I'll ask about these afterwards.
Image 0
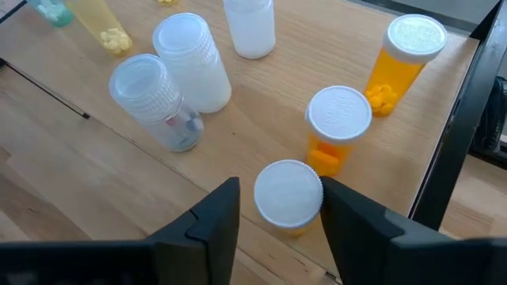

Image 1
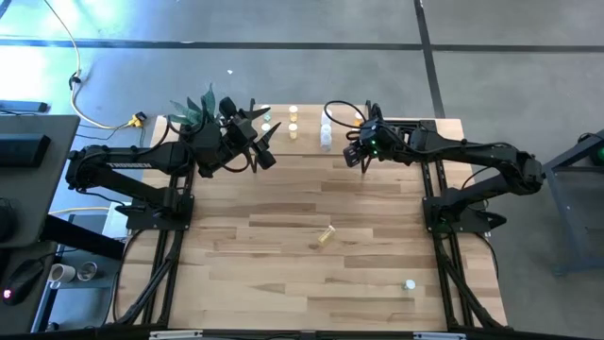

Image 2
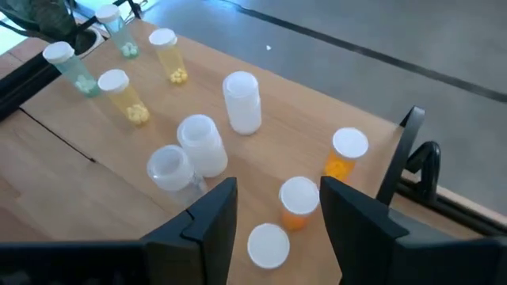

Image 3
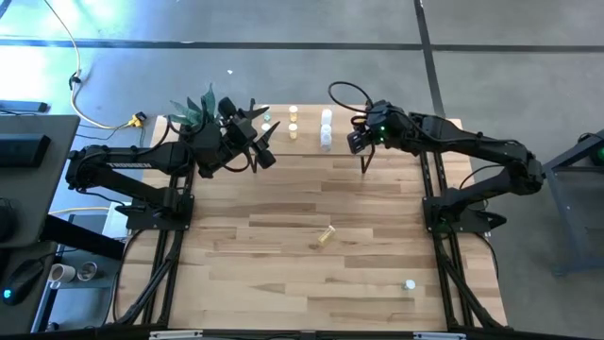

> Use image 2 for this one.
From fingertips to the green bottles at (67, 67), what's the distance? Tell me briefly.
11 inches in a straight line.
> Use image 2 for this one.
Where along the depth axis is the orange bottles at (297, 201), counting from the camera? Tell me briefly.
About 7 inches.
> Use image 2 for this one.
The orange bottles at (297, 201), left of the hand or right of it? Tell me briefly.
Confirmed: right.
